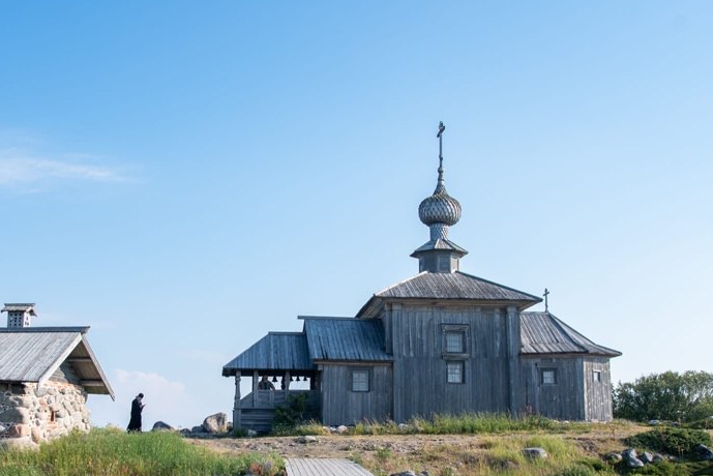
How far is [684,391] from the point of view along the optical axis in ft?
144

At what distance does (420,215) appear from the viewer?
3711 centimetres

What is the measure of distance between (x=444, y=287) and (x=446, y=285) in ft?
0.98

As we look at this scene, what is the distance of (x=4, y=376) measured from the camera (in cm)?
1851

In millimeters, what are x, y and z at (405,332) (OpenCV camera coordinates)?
(1800, 3626, 31165)

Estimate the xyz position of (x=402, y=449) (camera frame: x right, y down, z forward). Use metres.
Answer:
(1.18, 5.54, 21.23)

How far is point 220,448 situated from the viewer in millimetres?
22069

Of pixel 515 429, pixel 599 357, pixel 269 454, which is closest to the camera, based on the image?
pixel 269 454

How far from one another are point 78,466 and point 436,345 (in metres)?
17.0

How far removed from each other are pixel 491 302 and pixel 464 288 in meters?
1.31

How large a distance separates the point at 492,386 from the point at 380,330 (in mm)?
4747

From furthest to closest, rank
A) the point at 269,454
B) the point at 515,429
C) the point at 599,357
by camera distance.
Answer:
the point at 599,357 > the point at 515,429 > the point at 269,454

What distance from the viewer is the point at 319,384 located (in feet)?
101

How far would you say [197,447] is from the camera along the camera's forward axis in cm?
2038

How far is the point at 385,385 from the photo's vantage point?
3048cm

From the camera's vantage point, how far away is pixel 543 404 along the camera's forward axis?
104ft

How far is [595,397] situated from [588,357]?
5.27 ft

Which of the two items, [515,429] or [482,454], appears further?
[515,429]

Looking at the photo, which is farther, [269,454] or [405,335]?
[405,335]

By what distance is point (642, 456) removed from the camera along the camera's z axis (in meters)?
21.9

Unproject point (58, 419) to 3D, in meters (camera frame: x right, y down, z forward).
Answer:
(-8.06, 4.92, 21.11)

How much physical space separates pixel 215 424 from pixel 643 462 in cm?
1648

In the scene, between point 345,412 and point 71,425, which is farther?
point 345,412
